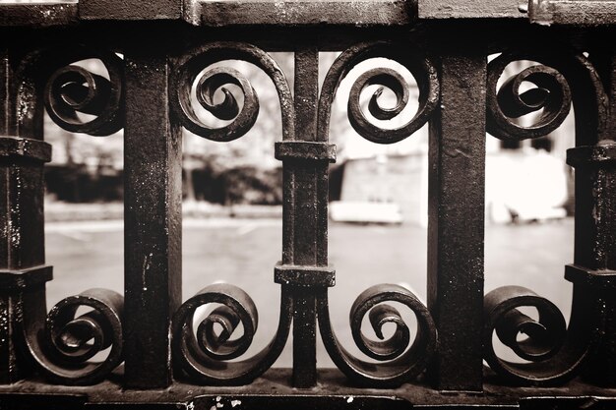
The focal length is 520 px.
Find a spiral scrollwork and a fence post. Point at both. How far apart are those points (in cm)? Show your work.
Spiral scrollwork: pixel (545, 95), depth ~ 46.6 cm
Fence post: pixel (458, 213), depth ~ 46.0 cm
Difference across the image ~ 13.3 cm
Depth difference = 46.6 - 46.0 = 0.6 cm
Straight-line distance = sqrt(difference across the image**2 + depth difference**2) = sqrt(13.3**2 + 0.6**2) = 13.3 cm
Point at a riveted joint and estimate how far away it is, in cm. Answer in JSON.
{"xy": [305, 150], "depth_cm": 45.4}
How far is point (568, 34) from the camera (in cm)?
45.9
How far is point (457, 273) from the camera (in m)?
0.460
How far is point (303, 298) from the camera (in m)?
0.461
